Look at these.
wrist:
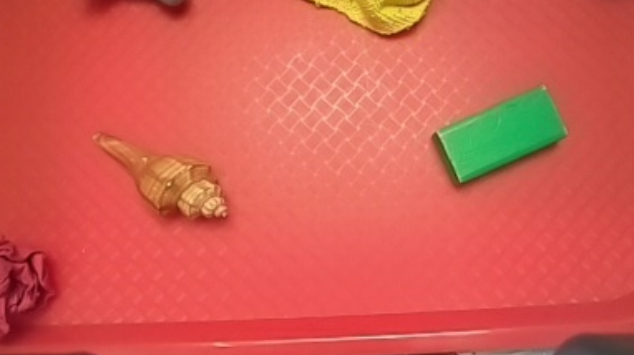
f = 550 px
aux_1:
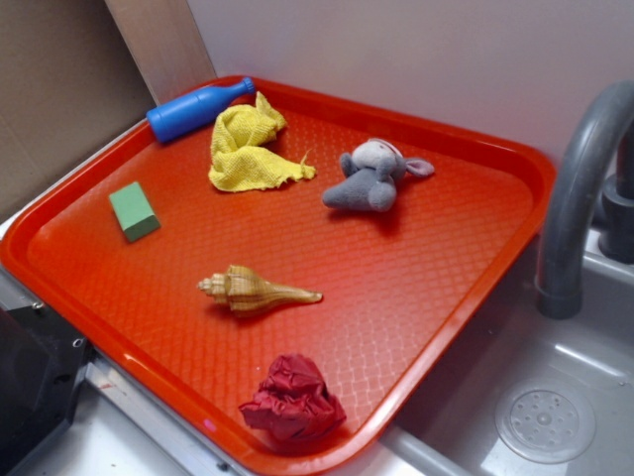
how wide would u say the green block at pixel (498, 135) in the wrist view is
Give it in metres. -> 0.030
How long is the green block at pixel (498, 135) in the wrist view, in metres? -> 0.066
